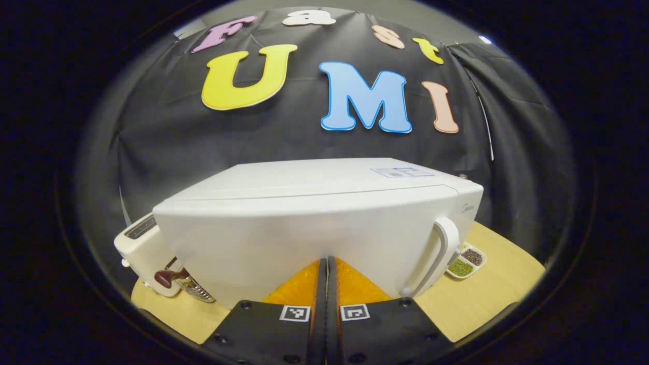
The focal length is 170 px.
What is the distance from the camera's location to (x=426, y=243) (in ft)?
0.53

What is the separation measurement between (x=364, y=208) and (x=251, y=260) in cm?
11.9

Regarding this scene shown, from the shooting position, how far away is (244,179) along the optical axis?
0.22m

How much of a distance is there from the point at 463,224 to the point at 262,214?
10.22 inches

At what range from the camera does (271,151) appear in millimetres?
473

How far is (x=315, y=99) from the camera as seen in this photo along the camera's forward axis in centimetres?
46.8

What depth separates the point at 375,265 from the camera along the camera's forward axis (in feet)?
0.51

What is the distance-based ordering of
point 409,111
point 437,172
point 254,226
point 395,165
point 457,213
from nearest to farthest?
point 254,226 → point 457,213 → point 437,172 → point 395,165 → point 409,111

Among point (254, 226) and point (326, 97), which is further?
point (326, 97)

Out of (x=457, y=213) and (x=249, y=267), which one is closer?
(x=249, y=267)

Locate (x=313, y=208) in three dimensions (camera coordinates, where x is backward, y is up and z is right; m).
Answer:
(-0.125, -0.022, -0.008)

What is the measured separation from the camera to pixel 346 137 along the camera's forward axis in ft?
1.70

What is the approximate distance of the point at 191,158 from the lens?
0.40 m

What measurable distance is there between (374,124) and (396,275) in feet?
1.71

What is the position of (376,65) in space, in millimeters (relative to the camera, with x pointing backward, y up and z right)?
(-484, 541, 209)

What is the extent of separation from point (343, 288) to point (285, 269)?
2.90 inches

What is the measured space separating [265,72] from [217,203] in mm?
522

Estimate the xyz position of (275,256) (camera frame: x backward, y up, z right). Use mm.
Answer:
(-133, -76, -45)

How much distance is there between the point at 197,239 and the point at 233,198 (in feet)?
0.21

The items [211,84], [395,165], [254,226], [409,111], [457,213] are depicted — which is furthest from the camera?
[409,111]

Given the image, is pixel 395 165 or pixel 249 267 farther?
pixel 395 165

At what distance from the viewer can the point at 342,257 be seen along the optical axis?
0.471 ft

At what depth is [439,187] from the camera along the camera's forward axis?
16.7cm
